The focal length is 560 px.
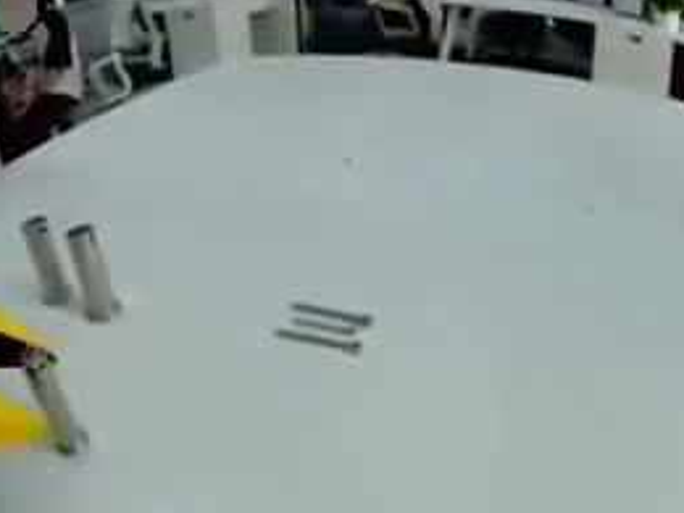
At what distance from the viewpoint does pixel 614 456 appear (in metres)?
0.244

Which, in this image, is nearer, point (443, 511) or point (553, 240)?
point (443, 511)

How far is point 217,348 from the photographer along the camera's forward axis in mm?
323

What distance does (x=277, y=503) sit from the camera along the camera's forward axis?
0.228 meters

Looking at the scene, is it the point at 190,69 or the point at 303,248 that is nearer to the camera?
the point at 303,248

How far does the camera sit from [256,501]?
0.229 m

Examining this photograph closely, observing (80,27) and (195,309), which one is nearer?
(195,309)

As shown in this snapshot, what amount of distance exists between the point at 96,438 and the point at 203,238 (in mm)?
214

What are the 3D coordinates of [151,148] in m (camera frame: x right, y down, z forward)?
(-0.233, -0.140, 0.661)

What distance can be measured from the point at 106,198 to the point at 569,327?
1.466ft

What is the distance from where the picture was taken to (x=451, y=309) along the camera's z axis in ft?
1.153

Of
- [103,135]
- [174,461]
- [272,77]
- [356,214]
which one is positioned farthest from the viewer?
[272,77]

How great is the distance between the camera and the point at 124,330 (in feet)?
1.119

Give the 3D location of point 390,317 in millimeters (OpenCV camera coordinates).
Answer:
(31, 37, 347)

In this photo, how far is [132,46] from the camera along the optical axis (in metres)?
3.155

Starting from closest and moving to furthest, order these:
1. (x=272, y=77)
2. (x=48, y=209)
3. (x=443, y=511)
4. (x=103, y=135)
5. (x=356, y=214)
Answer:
(x=443, y=511) → (x=356, y=214) → (x=48, y=209) → (x=103, y=135) → (x=272, y=77)

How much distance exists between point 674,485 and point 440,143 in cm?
46.7

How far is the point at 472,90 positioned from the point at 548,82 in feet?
0.636

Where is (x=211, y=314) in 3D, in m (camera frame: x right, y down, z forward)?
(-0.084, 0.037, 0.354)

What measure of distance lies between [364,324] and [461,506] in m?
0.138

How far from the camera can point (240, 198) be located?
0.510m

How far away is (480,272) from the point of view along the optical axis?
0.389 metres

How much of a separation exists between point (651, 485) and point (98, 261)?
34.5cm
